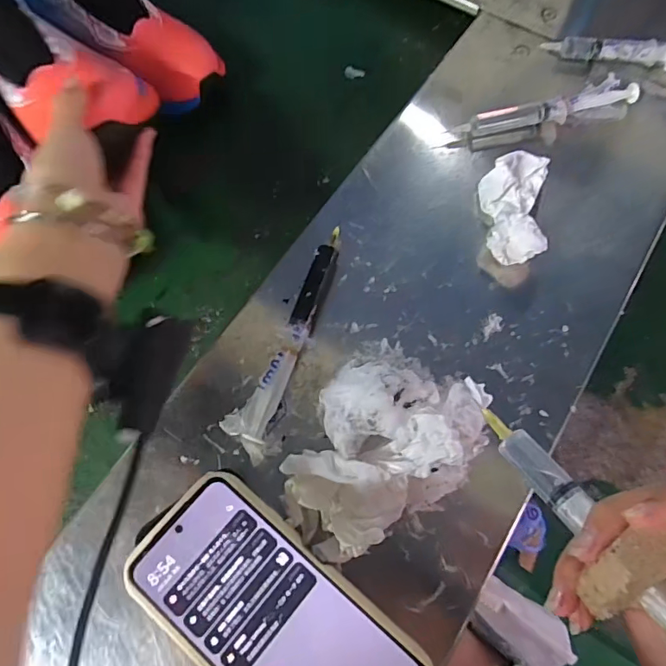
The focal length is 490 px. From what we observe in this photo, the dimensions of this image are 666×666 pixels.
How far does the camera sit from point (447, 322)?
0.358 m

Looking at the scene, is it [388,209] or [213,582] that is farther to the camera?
[388,209]

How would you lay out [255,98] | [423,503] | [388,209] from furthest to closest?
[255,98]
[388,209]
[423,503]

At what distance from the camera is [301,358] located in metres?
0.342

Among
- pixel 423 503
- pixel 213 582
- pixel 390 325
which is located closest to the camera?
pixel 213 582

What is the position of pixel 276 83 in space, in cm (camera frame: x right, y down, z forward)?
(-5.7, -25.3, 50.6)

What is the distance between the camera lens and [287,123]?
0.482m

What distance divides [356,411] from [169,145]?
0.334 m

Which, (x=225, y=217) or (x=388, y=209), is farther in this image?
(x=225, y=217)

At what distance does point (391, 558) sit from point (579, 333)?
0.675 ft

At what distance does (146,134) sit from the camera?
1.207 feet

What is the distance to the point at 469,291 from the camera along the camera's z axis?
0.367m

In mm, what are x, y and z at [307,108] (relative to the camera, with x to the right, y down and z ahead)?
(-25, -220, 488)

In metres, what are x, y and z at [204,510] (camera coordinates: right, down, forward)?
(-0.076, 0.105, 0.287)

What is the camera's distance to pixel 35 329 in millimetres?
225

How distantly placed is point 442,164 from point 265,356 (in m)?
0.218

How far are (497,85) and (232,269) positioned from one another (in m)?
0.287

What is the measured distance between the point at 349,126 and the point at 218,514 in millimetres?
362

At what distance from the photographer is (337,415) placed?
29.2 cm

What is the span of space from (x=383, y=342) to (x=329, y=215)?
12.0cm

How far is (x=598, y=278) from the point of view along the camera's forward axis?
1.230ft

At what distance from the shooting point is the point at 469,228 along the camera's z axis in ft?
1.280

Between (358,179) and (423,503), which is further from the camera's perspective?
(358,179)
